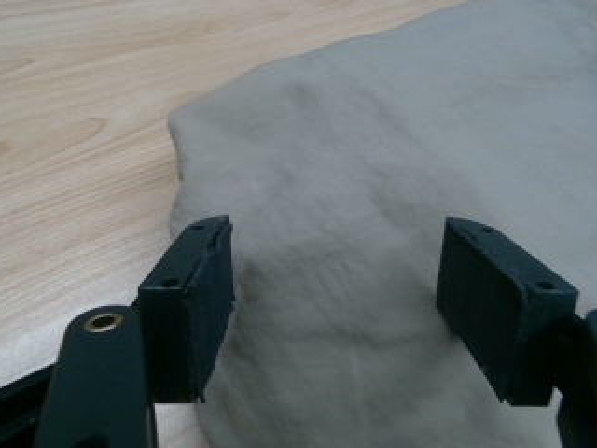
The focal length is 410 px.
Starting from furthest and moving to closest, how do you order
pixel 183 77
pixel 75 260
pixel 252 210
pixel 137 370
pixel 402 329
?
pixel 183 77
pixel 75 260
pixel 252 210
pixel 402 329
pixel 137 370

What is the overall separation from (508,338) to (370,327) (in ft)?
0.110

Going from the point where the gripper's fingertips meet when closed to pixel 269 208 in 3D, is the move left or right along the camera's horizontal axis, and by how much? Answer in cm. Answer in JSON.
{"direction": "left", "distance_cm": 1.8}

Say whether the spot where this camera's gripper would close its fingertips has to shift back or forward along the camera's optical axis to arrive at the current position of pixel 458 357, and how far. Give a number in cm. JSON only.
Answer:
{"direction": "back", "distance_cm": 1.8}

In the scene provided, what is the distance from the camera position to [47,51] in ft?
0.730

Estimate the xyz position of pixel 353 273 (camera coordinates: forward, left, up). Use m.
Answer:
(0.109, -0.015, -0.013)

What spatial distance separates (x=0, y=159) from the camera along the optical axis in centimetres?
17.4

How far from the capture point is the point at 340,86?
0.172m

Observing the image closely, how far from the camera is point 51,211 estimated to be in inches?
6.36

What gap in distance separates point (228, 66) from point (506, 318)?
0.210m

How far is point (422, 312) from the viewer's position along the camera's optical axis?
10.1 centimetres

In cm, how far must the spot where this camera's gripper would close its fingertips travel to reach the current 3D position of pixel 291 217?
1.9

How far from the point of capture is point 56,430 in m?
0.046

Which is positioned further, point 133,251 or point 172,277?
point 133,251

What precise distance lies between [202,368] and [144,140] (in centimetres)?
14.4

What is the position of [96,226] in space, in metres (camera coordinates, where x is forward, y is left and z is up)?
(0.160, 0.080, -0.001)

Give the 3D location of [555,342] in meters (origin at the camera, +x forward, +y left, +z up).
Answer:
(0.070, -0.044, -0.020)

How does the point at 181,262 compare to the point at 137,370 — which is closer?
the point at 137,370

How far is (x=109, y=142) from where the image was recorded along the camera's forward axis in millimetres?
187

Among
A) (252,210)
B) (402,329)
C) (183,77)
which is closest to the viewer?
(402,329)

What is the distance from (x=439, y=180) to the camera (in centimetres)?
14.5

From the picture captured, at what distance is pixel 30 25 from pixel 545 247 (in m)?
0.289

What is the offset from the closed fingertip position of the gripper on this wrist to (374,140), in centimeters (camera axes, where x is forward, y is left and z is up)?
(4.3, -2.0, 4.0)

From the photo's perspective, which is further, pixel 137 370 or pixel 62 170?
pixel 62 170

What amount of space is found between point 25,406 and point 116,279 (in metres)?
0.090

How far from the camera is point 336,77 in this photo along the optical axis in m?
0.174

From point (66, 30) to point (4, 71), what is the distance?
4.8 cm
